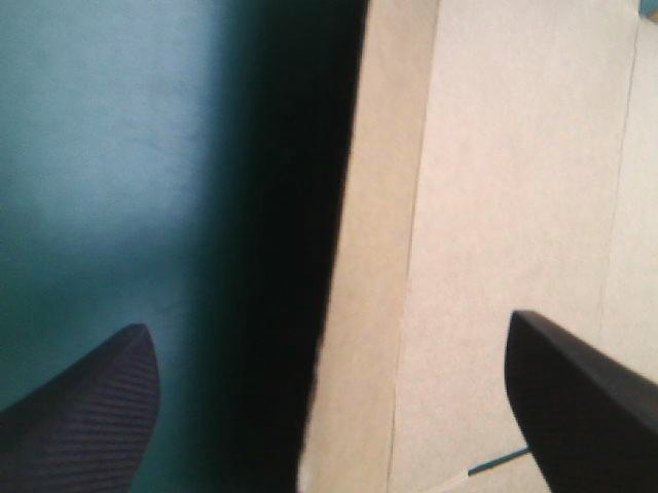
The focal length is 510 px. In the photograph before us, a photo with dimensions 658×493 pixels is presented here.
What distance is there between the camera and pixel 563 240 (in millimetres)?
326

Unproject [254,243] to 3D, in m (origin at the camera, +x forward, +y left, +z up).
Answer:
(0.208, 0.029, -0.009)

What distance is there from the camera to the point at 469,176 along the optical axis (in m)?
0.277

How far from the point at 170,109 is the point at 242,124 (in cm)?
2.8

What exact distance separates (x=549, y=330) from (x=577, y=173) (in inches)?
10.22

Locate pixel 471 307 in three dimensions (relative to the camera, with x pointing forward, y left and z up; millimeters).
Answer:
(283, -81, -48)

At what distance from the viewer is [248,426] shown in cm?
21.1

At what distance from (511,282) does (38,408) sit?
0.881ft

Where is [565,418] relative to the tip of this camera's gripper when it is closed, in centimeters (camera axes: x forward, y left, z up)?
(-2.6, -4.2, -0.5)

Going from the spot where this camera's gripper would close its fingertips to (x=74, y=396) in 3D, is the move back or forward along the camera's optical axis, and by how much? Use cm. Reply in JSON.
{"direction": "back", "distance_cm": 3.5}

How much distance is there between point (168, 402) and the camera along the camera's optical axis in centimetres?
19.3

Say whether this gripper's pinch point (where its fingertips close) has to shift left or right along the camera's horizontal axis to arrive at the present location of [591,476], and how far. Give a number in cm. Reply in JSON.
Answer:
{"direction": "right", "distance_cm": 4.3}

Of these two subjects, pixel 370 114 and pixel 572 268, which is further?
pixel 572 268

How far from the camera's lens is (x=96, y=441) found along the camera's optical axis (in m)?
0.091

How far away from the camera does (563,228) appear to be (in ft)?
1.069

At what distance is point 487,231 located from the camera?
28.7 centimetres

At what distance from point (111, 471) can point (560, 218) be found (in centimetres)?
29.9

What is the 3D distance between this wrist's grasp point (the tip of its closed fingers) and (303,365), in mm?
107

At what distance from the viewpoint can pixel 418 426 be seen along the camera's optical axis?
0.265 metres

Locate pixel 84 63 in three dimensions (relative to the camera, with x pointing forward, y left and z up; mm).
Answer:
(171, 80, 53)

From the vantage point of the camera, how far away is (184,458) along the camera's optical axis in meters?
0.197

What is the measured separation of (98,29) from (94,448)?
0.138 metres

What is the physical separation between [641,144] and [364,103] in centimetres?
30.0

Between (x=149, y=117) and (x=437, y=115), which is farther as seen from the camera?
(x=437, y=115)
